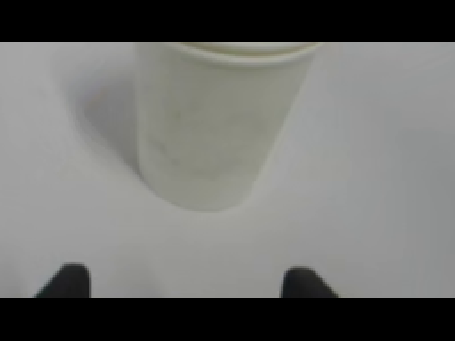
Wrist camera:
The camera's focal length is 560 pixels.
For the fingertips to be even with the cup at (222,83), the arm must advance 66 mm.
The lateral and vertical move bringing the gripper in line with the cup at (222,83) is 10 mm right and 28 mm up.
